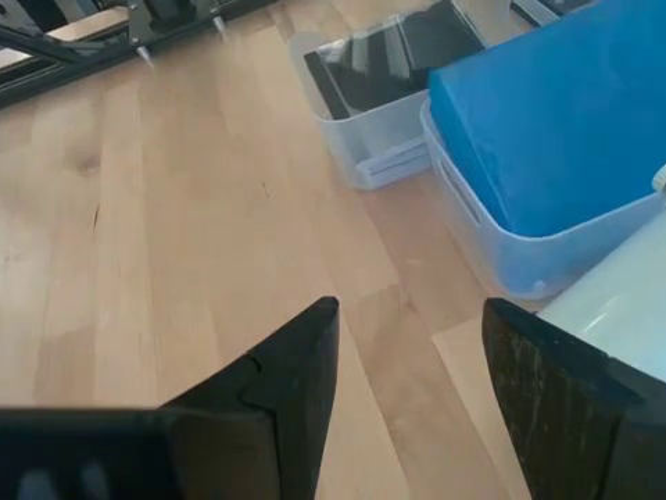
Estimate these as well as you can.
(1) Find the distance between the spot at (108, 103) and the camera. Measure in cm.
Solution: 56 centimeters
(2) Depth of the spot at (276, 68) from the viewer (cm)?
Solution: 52 centimeters
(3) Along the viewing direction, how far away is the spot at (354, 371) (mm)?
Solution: 291 millimeters
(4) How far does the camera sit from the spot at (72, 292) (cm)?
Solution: 39 centimeters
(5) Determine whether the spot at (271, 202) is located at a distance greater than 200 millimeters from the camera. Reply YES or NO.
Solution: YES
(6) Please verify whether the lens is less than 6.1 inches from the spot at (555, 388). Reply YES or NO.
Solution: YES
